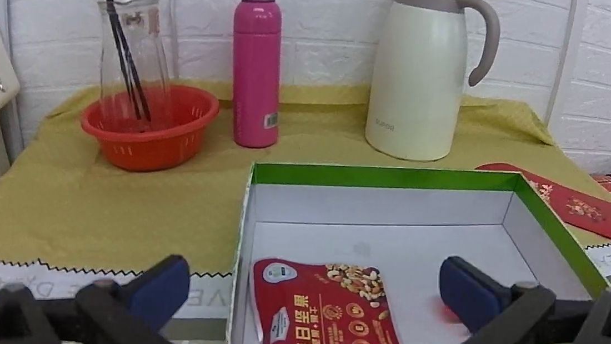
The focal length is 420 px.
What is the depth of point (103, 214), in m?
0.395
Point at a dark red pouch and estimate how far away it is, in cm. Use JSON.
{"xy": [309, 308], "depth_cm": 29.0}
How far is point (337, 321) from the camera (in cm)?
28.4
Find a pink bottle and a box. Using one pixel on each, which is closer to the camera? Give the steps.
Pink bottle: pixel (256, 17), depth: about 49.1 cm
Box: pixel (392, 220), depth: about 41.8 cm
Depths: 41.8 < 49.1
Closer: box
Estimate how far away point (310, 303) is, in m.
0.296
